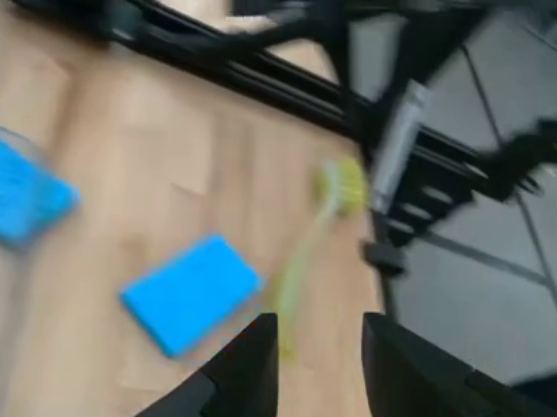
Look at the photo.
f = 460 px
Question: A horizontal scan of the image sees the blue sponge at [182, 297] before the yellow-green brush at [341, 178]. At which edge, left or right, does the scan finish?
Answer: right

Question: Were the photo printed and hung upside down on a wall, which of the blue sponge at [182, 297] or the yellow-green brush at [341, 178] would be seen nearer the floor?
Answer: the yellow-green brush

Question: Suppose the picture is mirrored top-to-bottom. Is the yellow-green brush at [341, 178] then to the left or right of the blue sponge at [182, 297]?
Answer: right

